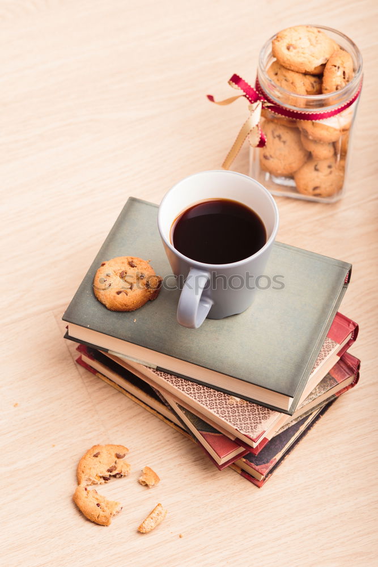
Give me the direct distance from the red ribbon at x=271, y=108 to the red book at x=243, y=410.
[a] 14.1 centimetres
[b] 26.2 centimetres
b
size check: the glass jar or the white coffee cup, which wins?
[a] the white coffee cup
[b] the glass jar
b
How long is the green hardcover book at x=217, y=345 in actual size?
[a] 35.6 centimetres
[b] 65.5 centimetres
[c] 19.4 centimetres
c
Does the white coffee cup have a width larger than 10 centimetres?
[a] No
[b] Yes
a
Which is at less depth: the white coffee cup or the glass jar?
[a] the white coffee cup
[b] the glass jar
a
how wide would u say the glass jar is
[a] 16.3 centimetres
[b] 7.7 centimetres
b
